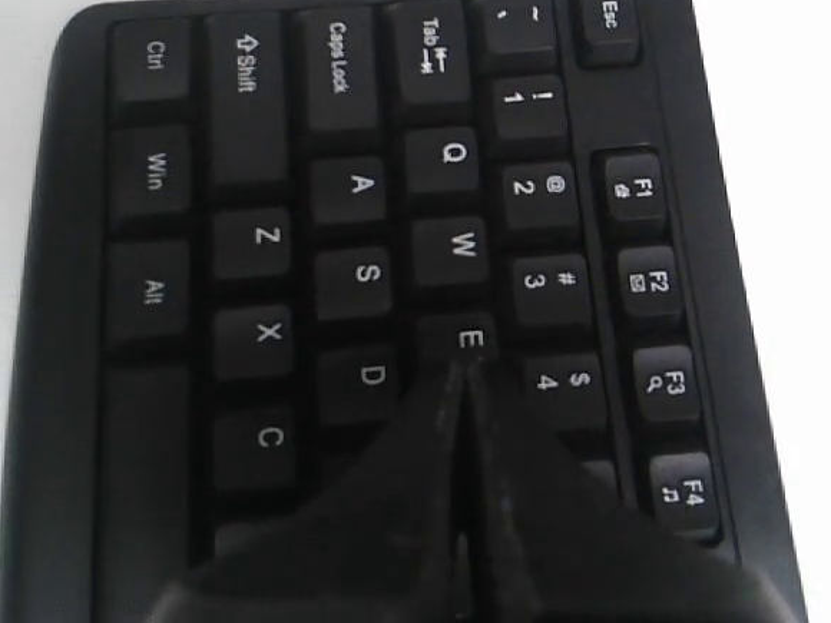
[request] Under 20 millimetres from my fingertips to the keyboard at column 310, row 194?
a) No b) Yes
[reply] a) No
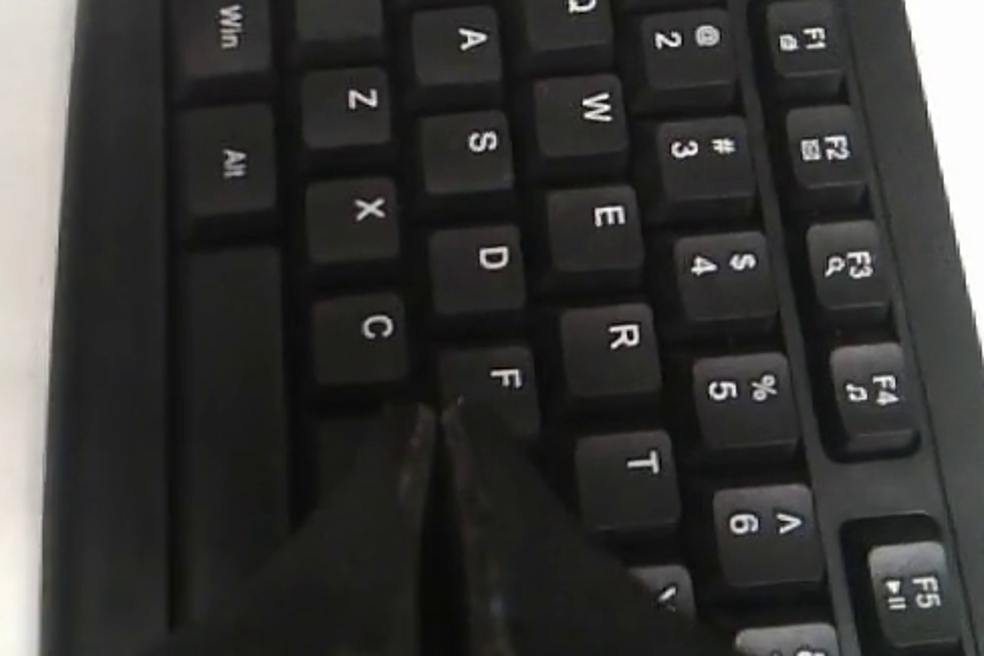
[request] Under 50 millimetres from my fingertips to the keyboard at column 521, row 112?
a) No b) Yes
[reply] a) No
